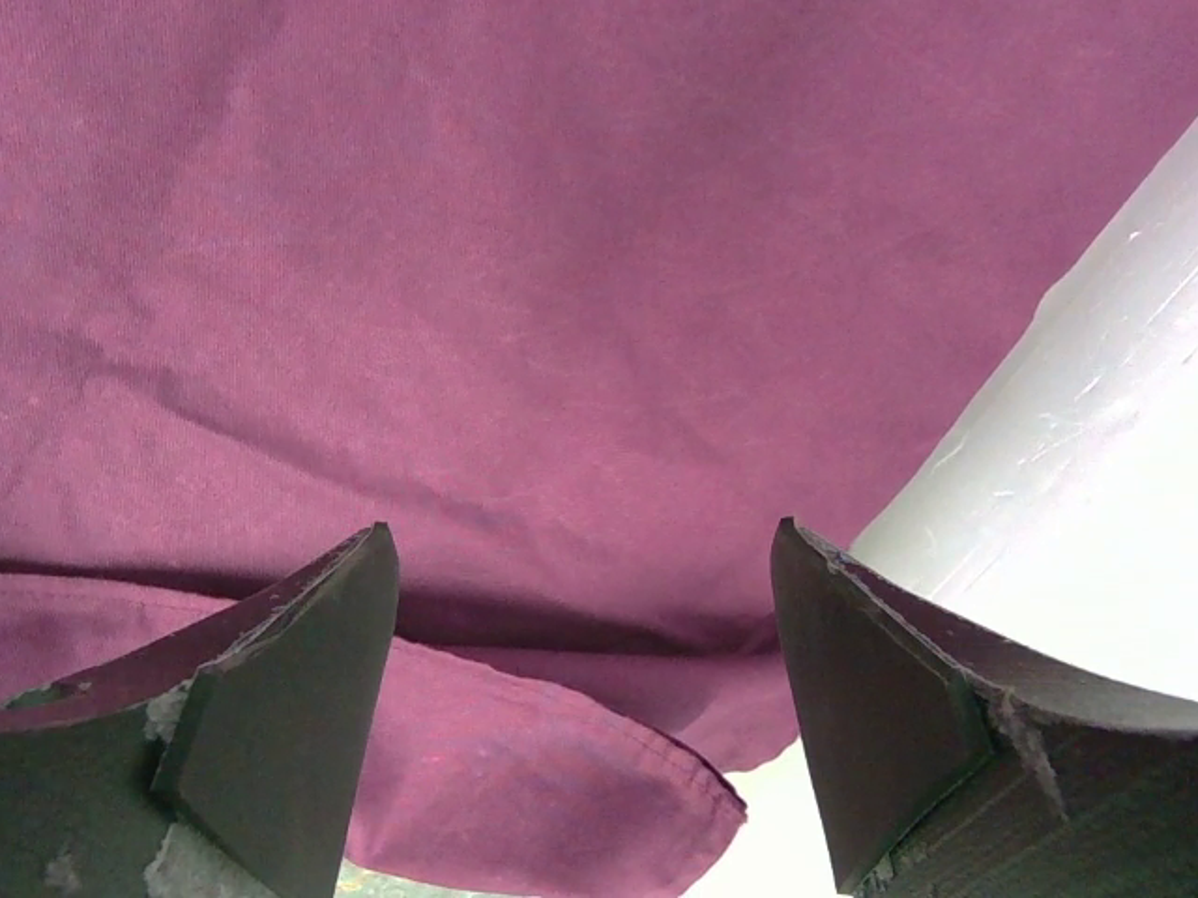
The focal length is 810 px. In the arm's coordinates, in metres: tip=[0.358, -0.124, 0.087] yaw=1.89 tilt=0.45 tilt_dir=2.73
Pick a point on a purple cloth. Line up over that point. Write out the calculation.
Purple cloth: at (553, 281)
Where the gripper would land: (494, 369)
Error right in the picture ≈ 0.016 m
Error up in the picture ≈ 0.022 m
Picture right, in the arm's axes = (cos(yaw), sin(yaw)) = (cos(1.89), sin(1.89)) = (-0.314, 0.949)
Picture up, in the arm's axes = (-sin(yaw), cos(yaw)) = (-0.949, -0.314)
Move = error right × picture right + error up × picture up = 0.016 × (-0.314, 0.949) + 0.022 × (-0.949, -0.314) = (-0.026, 0.008) m
New position = tip + move = (0.358, -0.124) + (-0.026, 0.008) = (0.332, -0.116) m
Length of the move = √((-0.026)² + 0.008²) = 0.027 m
Lined up before the move (within 0.02 m)? 0.027 ≥ 0.02, so no
